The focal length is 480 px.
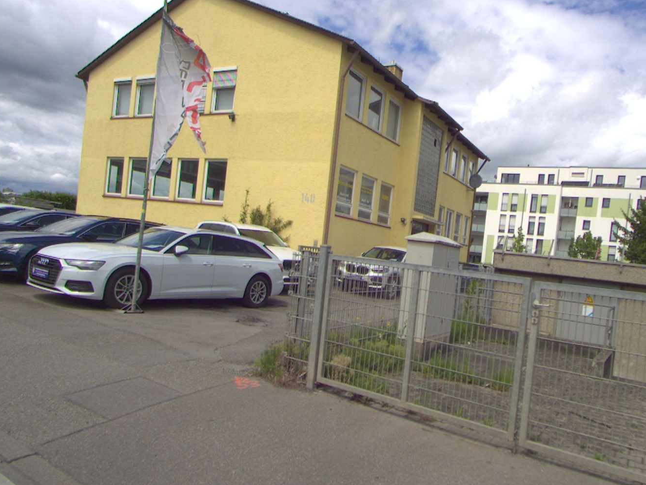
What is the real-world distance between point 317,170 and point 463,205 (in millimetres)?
14023

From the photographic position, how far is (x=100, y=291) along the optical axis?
25.9ft

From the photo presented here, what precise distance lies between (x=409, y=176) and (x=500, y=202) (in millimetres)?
48828

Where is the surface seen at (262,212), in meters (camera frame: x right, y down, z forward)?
(-2.08, -1.03, 17.45)

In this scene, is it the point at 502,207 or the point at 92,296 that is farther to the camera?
the point at 502,207

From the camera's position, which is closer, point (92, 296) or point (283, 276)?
point (92, 296)

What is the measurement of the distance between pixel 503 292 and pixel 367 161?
8.44 metres

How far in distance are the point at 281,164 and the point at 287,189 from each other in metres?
0.92

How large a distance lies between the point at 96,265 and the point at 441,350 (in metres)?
5.44

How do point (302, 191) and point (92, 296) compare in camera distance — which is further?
point (302, 191)

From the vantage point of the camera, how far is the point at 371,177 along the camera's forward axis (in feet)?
60.9

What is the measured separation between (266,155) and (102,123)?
32.7ft

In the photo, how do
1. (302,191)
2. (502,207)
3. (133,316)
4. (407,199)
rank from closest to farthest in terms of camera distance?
(133,316) → (302,191) → (407,199) → (502,207)

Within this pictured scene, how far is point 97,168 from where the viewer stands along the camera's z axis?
23.4 m

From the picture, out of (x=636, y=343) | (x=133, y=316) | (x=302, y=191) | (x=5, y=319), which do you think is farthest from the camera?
(x=302, y=191)

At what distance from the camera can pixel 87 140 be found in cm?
2397

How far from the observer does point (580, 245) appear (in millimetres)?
53322

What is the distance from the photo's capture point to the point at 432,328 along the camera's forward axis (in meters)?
6.53

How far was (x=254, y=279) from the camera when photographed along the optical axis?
10.4 metres

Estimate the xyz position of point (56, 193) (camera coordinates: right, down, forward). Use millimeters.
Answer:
(-21949, -3817, 43155)

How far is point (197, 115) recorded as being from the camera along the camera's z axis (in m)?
7.79

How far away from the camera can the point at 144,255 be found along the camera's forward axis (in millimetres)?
8481

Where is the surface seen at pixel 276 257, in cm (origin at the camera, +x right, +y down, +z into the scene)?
(-103, 34, 1117)
